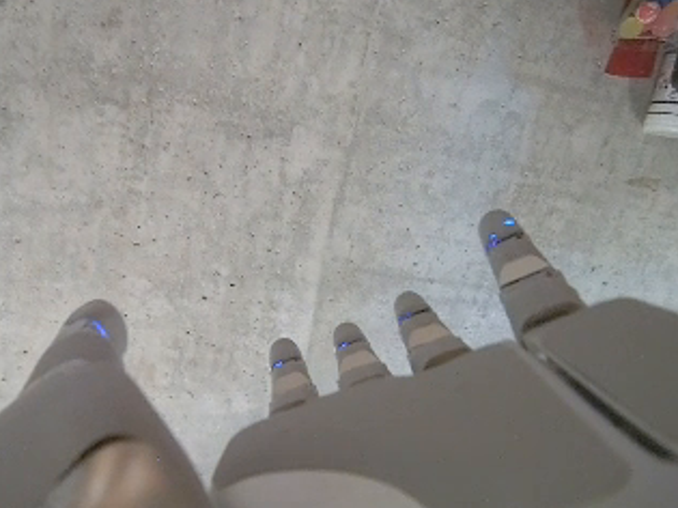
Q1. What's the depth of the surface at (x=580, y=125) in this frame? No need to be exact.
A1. 106 centimetres

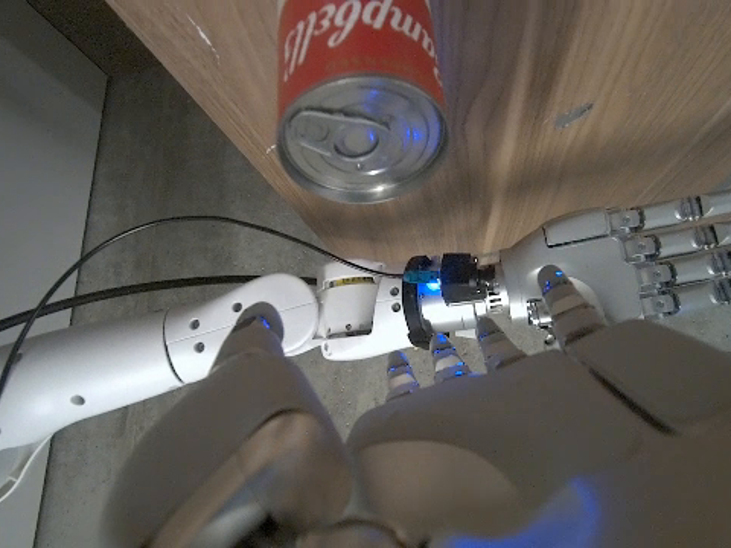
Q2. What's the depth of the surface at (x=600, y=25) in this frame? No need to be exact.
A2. 20 centimetres

